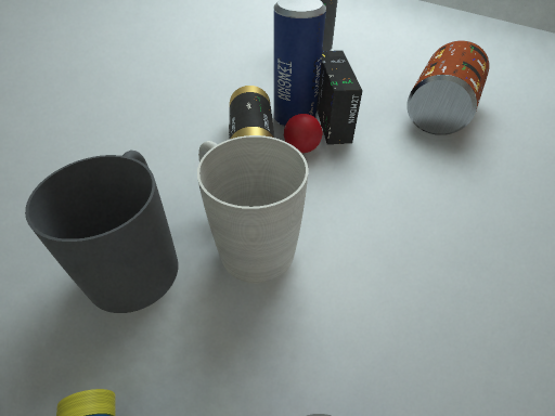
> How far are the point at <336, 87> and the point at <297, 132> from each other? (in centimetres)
6.2 cm
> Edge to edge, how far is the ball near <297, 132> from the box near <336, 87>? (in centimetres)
0.9 cm
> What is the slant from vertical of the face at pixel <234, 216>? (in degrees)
1°
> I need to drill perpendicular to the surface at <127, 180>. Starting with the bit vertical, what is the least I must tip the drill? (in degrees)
89°
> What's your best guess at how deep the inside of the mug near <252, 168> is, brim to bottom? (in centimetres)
9.3 cm
